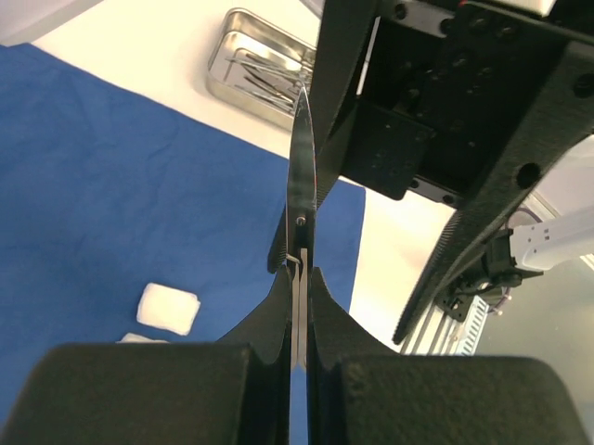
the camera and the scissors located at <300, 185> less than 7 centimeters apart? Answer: nope
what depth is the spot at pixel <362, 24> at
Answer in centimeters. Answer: 14.0 centimeters
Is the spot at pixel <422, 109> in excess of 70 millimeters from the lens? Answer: yep
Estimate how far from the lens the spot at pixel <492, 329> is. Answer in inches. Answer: 26.7 inches
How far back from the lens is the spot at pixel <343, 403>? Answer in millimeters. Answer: 36 millimeters
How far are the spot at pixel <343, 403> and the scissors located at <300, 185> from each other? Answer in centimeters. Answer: 12.2 centimeters
